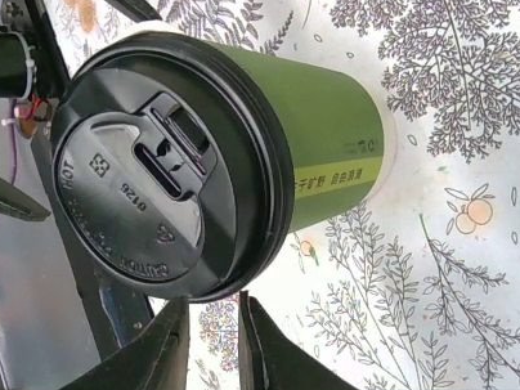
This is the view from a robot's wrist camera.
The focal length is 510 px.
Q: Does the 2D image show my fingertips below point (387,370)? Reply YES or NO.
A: NO
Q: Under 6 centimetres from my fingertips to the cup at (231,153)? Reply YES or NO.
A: YES
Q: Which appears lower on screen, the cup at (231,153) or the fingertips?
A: the fingertips
